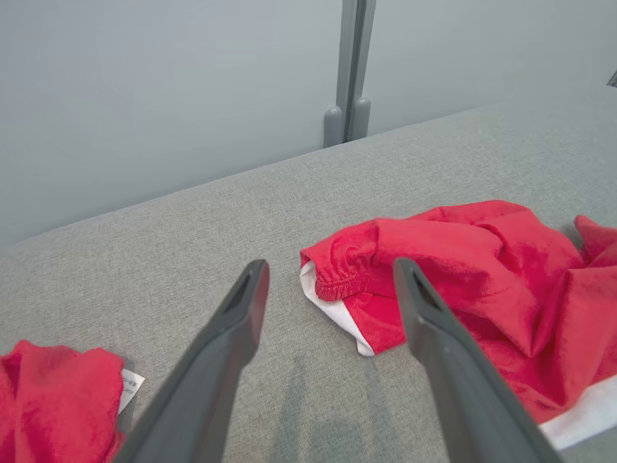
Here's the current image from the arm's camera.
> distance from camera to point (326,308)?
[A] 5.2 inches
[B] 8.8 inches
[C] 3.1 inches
B
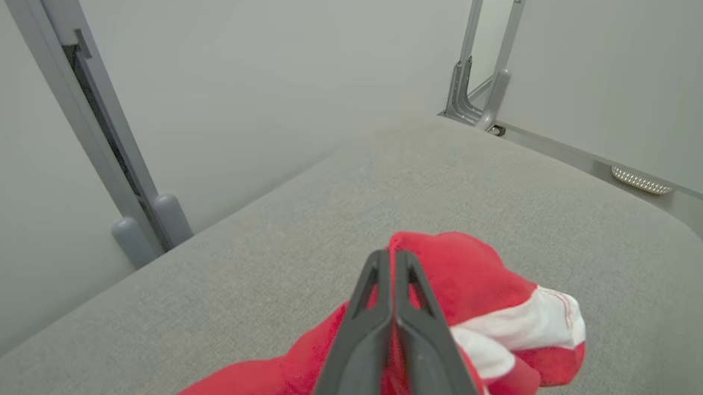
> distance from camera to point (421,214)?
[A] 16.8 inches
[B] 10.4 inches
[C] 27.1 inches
A
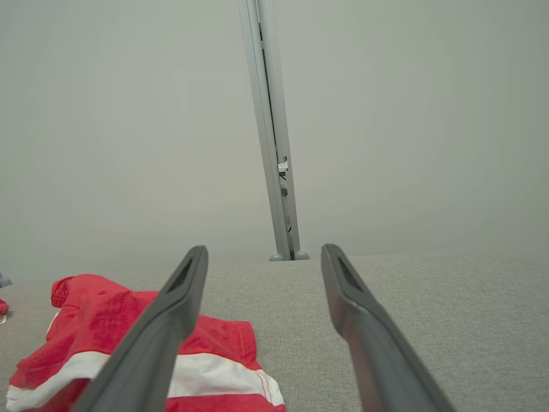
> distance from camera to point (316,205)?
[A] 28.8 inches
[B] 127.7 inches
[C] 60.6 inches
A
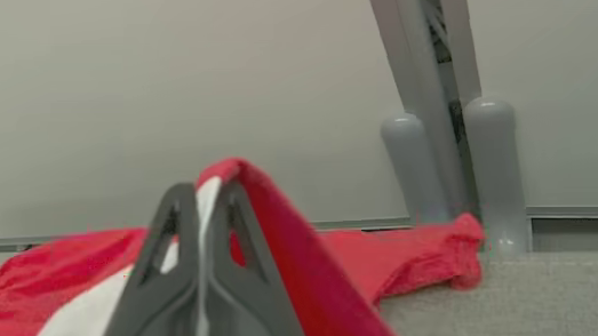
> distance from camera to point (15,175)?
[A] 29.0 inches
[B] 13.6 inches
A
